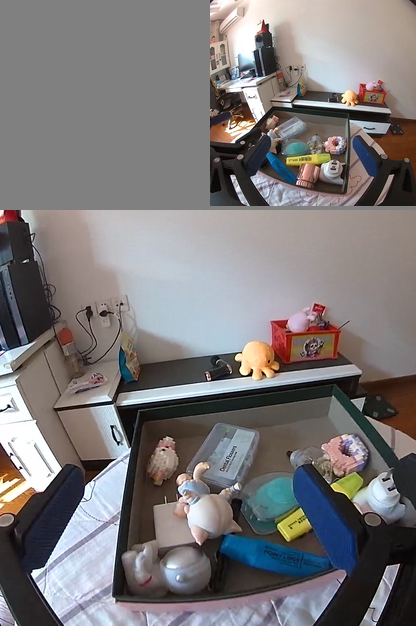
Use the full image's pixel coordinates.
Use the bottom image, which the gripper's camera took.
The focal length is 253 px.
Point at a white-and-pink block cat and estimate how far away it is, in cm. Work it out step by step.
Location: (162, 459)
Edge pixels: (152, 455), (177, 468)
Span in pixels = sqrt((177 - 152)^2 + (468 - 455)^2) = 28 px
Physical span ≈ 3.3 cm
Distance from the camera = focal length * physical span / span in pixels = 253 * 3.3 / 28 = 29.8 cm
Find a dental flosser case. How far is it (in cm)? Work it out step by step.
Location: (226, 456)
Edge pixels: (200, 445), (251, 465)
Span in pixels = sqrt((251 - 200)^2 + (465 - 445)^2) = 55 px
Physical span ≈ 6.1 cm
Distance from the camera = focal length * physical span / span in pixels = 253 * 6.1 / 55 = 28.1 cm
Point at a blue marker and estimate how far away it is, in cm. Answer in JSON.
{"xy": [275, 555], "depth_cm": 16.8}
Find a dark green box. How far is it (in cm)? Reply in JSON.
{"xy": [233, 407], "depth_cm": 32.5}
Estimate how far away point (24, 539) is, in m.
0.059
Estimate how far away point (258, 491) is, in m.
0.223
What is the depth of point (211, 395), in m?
1.027
